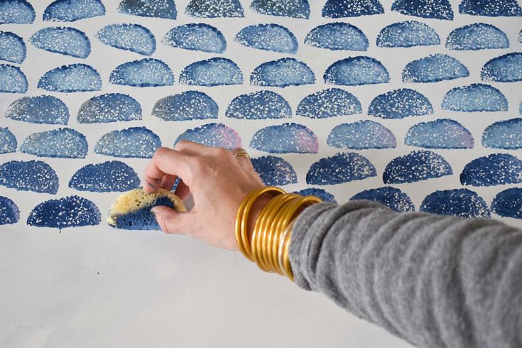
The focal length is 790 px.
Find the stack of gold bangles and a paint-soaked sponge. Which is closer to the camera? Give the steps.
Stack of gold bangles: pixel (270, 229), depth ~ 64.3 cm
Paint-soaked sponge: pixel (140, 209), depth ~ 78.7 cm
Compare the depths: 64.3 < 78.7
Answer: stack of gold bangles
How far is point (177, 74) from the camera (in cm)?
82.8
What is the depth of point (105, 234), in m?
0.784
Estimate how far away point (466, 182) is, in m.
0.820
